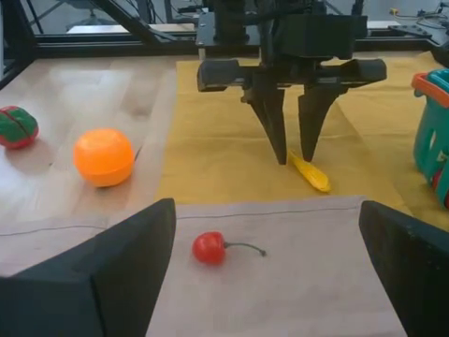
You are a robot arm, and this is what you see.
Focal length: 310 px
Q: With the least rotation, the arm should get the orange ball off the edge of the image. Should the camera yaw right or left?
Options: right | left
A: right
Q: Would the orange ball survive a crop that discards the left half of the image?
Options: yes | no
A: no
